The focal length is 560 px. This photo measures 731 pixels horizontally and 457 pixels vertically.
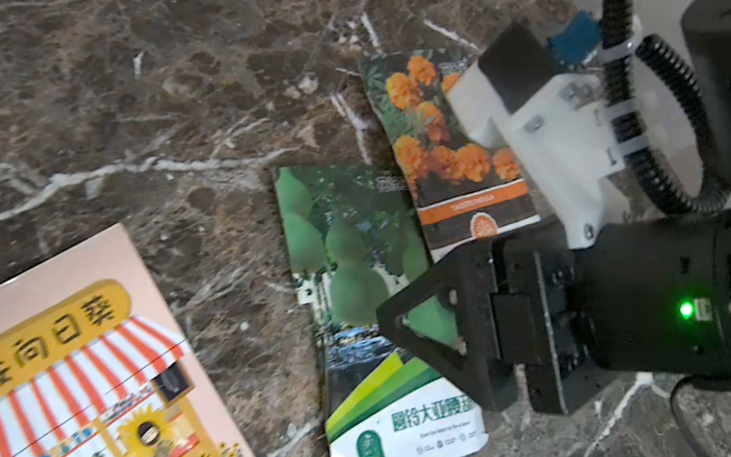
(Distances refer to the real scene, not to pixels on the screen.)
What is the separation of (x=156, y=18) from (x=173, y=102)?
0.052 metres

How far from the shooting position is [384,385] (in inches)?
12.61

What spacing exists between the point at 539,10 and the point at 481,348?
0.374 m

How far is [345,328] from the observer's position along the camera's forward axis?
321 mm

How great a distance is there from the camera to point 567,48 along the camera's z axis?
0.248 metres

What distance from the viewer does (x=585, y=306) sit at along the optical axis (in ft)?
0.772

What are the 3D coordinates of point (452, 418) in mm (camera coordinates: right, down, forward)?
(48, 105, 339)

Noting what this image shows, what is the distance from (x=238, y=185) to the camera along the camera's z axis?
1.061 ft

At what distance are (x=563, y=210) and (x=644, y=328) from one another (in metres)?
0.051

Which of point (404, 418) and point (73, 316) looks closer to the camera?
point (73, 316)

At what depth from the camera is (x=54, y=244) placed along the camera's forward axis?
260 mm

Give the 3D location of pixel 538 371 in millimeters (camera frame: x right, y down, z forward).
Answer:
(63, 52, 226)

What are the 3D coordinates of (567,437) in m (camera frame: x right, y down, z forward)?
(0.129, 0.130, 0.394)

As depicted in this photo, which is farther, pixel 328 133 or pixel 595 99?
pixel 328 133

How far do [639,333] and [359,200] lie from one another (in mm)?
178

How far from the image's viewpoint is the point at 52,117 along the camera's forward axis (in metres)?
0.278

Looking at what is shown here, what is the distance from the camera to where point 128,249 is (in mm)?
271

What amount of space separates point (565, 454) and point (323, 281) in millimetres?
199

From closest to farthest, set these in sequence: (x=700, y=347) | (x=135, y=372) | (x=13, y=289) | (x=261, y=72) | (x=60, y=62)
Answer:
(x=700, y=347)
(x=13, y=289)
(x=135, y=372)
(x=60, y=62)
(x=261, y=72)

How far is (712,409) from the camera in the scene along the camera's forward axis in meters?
0.478

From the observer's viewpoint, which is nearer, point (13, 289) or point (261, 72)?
point (13, 289)

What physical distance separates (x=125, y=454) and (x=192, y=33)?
231 mm

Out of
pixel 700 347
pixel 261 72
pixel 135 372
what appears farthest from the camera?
pixel 261 72
